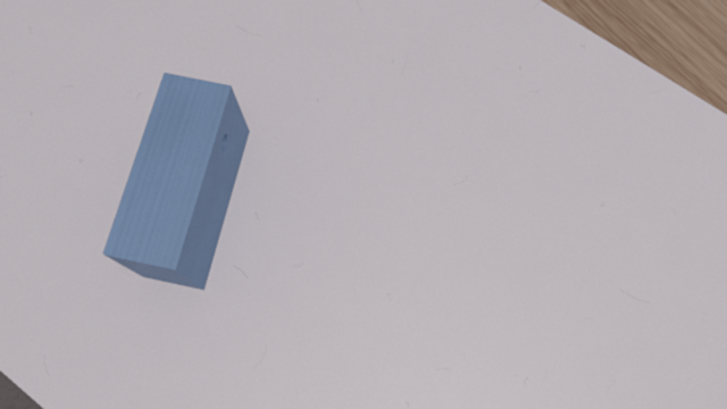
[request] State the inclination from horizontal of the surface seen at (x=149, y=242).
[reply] Approx. 0°
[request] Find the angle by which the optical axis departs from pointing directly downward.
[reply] Approx. 17°
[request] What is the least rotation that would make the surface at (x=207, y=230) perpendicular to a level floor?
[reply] Approx. 0°
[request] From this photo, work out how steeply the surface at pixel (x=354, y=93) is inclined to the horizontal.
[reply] Approx. 0°
